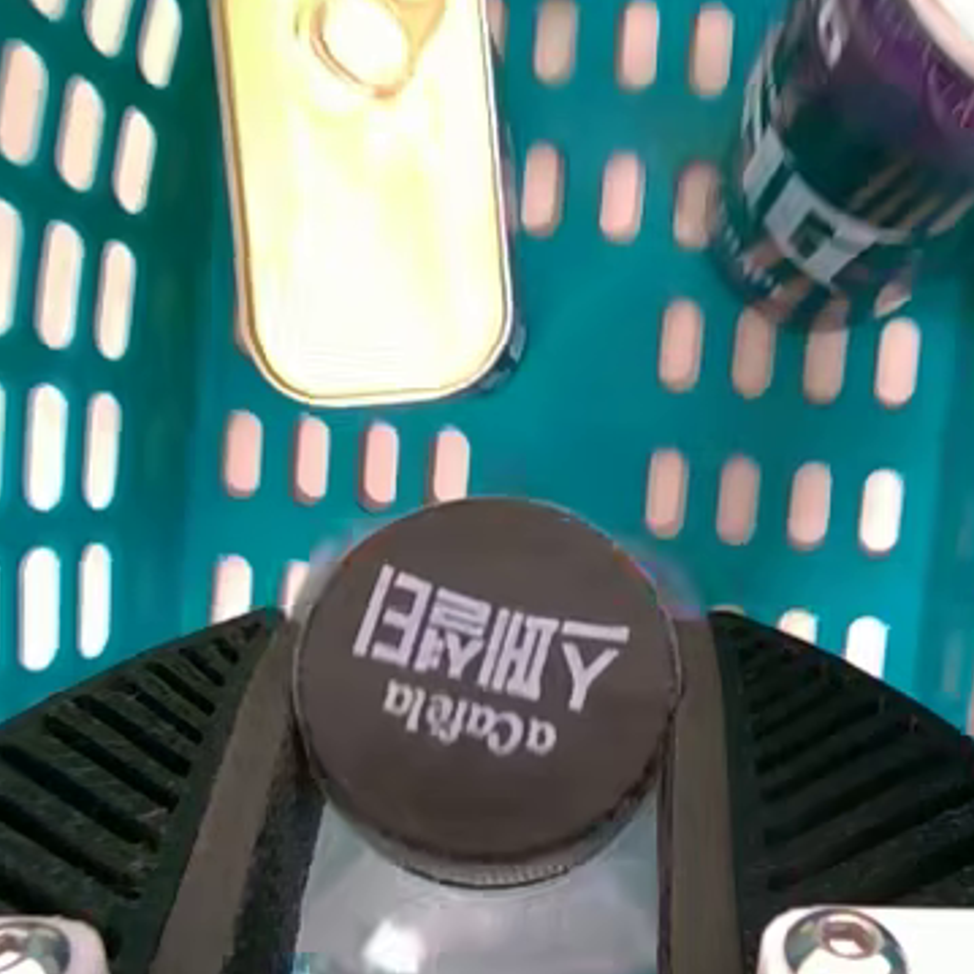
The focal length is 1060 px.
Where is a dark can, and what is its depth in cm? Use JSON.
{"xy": [964, 66], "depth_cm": 11.3}
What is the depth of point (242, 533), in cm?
27.4
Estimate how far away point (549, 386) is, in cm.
26.8
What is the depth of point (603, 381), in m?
0.267
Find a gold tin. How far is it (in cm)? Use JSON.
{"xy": [348, 12], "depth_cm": 21.2}
